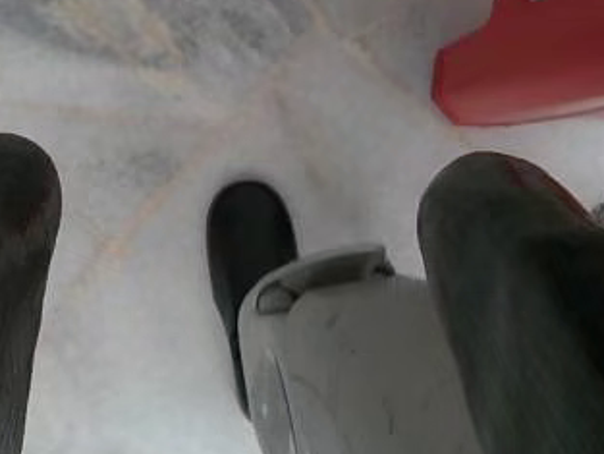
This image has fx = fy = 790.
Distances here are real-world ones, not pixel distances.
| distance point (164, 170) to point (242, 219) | 76 millimetres. |
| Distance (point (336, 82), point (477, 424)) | 555 millimetres. |
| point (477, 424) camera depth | 97 millimetres. |
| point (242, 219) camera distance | 630 millimetres. |
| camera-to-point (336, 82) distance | 634 millimetres. |
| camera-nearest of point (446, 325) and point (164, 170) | Point (446, 325). |
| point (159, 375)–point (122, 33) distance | 288 millimetres. |
